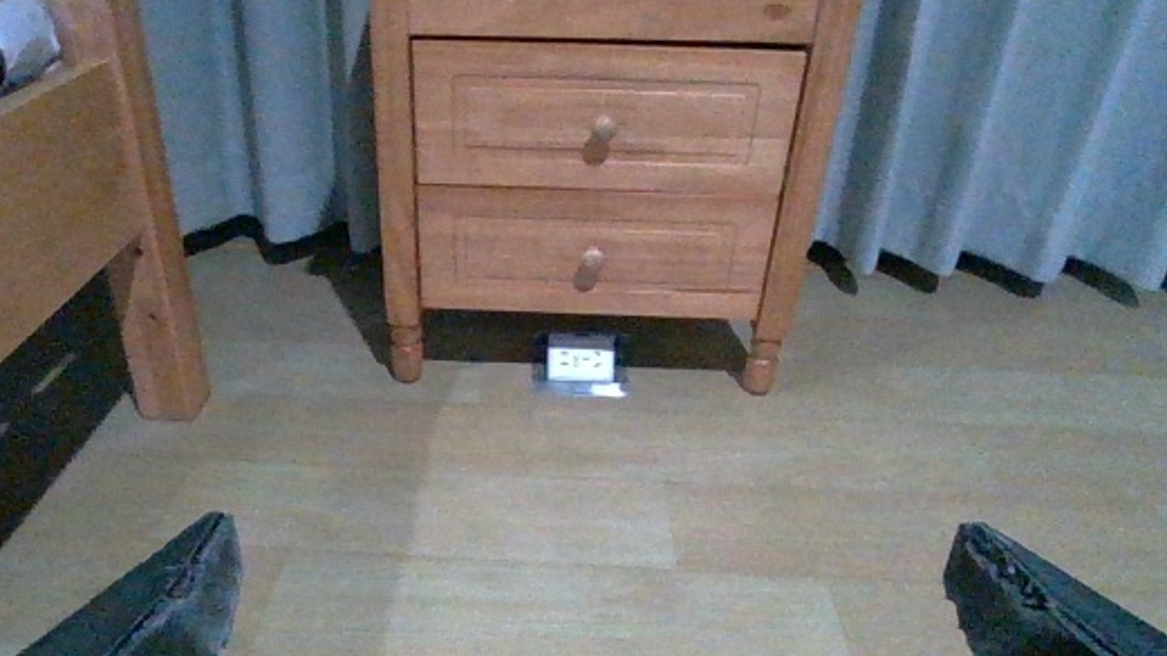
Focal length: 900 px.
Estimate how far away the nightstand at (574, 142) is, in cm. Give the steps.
Actual size: about 43.6 cm
Edge pixels: (377, 136), (827, 151)
Apparent size = sqrt((827 - 377)^2 + (151 - 136)^2) = 450 px
Distance from the camera = focal length * actual size / apparent size = 900 * 43.6 / 450 = 87.2 cm
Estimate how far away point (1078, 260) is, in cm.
136.9
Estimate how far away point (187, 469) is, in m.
0.935
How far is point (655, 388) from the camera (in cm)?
106.6
